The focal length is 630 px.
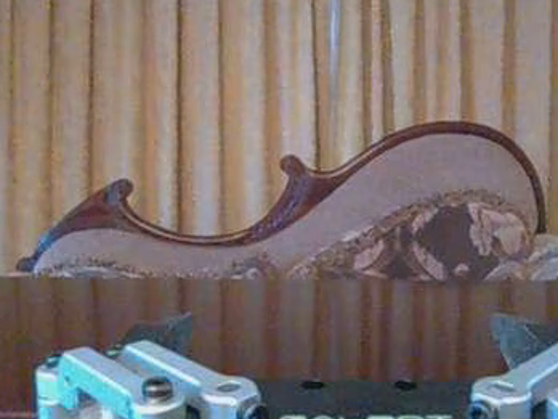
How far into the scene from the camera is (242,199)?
2.579 m

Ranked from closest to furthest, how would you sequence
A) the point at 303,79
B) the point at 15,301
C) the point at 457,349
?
the point at 457,349
the point at 15,301
the point at 303,79

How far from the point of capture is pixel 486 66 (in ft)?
8.109

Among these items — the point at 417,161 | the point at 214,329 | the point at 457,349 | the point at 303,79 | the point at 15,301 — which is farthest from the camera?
the point at 303,79

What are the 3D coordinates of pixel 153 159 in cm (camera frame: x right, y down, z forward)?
(-50.9, -20.4, 258.2)

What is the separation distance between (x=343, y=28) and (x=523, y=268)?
1.326 meters

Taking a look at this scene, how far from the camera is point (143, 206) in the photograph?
8.527 feet

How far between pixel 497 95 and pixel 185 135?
1.280m

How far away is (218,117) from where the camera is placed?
254.3cm

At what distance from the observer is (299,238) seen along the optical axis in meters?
1.994

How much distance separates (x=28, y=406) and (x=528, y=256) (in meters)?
1.497

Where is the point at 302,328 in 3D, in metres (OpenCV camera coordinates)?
(0.024, 0.117, 0.624)

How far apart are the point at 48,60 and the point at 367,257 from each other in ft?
5.376

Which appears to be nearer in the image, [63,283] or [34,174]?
[63,283]

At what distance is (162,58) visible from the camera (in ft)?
8.308

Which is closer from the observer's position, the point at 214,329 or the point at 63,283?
the point at 214,329

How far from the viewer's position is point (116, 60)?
2556 mm

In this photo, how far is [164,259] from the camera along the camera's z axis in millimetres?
2013

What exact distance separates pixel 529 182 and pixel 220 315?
154.7cm

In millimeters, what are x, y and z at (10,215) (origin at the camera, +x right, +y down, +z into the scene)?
(-1114, 25, 2668)

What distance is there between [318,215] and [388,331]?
4.591 ft

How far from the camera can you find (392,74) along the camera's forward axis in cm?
250.0
